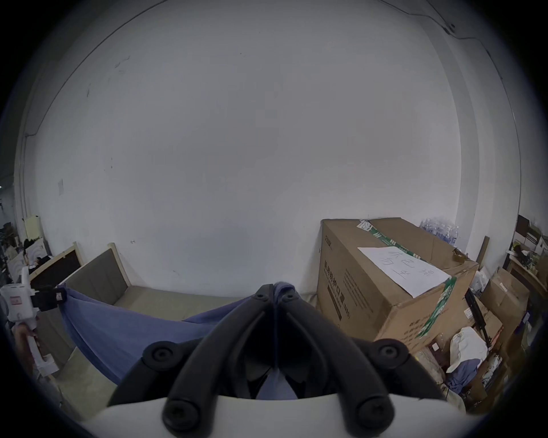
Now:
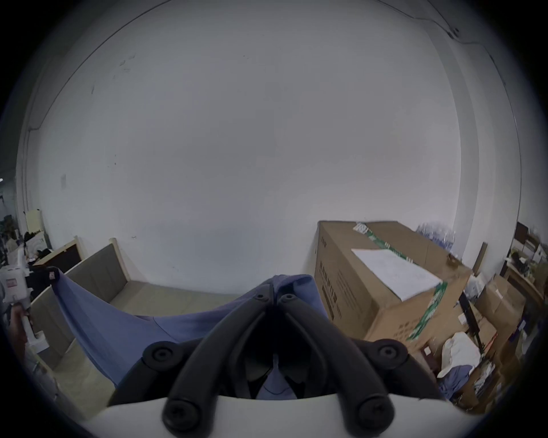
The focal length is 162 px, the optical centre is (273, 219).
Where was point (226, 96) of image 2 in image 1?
[223, 94]
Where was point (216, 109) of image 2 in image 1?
[214, 108]
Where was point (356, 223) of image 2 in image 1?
[360, 221]
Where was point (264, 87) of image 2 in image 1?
[262, 85]
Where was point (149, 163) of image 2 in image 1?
[147, 165]
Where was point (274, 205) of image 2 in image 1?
[276, 204]
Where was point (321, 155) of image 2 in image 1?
[322, 152]
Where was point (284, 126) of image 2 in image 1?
[284, 123]
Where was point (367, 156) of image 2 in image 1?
[369, 152]
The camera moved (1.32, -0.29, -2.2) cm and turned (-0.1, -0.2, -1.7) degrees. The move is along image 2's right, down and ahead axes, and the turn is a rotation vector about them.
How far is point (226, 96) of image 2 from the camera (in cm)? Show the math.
In image 1: (223, 94)
Lens distortion: too large to triangulate
Estimated depth ≈ 65.8 cm
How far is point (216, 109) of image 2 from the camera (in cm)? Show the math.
In image 1: (214, 108)
Lens distortion: too large to triangulate
Estimated depth ≈ 67.9 cm
